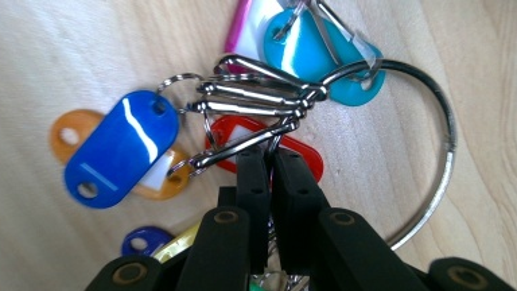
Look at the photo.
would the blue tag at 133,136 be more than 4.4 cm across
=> No.
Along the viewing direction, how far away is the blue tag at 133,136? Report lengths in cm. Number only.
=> 9.8
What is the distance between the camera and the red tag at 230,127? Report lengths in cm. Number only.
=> 9.0
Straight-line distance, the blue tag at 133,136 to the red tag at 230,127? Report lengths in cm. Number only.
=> 3.4
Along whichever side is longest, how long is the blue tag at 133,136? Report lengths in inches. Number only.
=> 1.9
